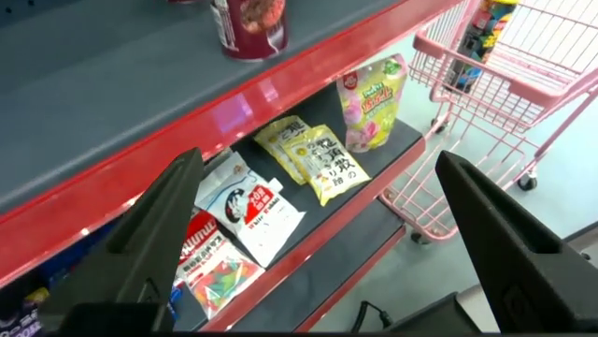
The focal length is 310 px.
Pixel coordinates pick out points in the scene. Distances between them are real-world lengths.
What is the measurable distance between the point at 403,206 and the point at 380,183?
1.309 feet

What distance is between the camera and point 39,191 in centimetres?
20.8

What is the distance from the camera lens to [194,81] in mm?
266

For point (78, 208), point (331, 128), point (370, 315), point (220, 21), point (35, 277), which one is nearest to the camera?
point (78, 208)

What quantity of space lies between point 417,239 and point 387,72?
700 millimetres

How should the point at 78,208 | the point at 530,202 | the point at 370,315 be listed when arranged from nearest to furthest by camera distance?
the point at 78,208 → the point at 370,315 → the point at 530,202

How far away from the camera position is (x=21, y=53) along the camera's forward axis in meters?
0.326

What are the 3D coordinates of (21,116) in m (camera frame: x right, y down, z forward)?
(-0.236, -0.051, 0.259)

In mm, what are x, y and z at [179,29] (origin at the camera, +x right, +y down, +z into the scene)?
(-129, -158, 328)

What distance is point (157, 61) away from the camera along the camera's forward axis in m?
0.293

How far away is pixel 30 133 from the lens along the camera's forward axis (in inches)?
9.60

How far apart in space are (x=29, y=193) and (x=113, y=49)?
180 mm

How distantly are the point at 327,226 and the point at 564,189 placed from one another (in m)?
1.185

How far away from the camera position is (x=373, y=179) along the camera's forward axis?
70.7 centimetres

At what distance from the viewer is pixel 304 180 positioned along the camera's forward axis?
2.296ft

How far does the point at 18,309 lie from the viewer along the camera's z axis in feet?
1.830

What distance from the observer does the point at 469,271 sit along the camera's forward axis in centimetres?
108.4

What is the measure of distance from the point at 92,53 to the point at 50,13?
0.478ft

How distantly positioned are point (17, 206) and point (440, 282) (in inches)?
45.32

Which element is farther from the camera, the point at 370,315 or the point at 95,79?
the point at 370,315

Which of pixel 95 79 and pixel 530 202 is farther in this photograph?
pixel 530 202

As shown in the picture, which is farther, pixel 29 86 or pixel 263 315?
pixel 263 315

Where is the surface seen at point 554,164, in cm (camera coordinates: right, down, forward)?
(110.3, -5.1, 131.7)
